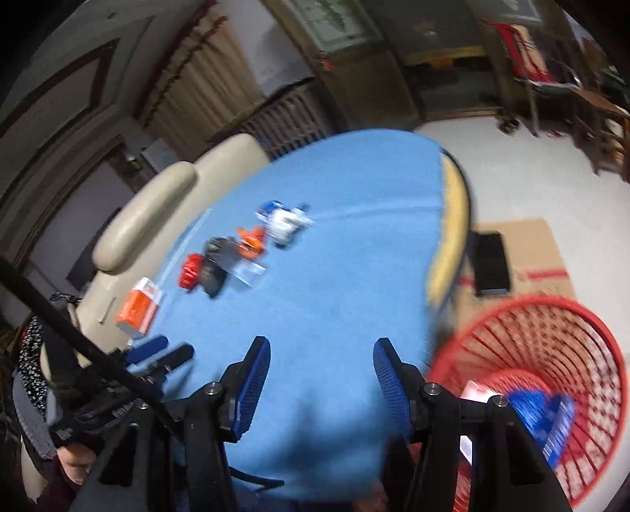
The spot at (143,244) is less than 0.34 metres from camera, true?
No.
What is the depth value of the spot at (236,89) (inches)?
88
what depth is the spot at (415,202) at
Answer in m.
0.28
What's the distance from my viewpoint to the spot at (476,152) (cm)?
132
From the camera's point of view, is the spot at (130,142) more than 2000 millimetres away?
Yes.
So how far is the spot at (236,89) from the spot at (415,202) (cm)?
322
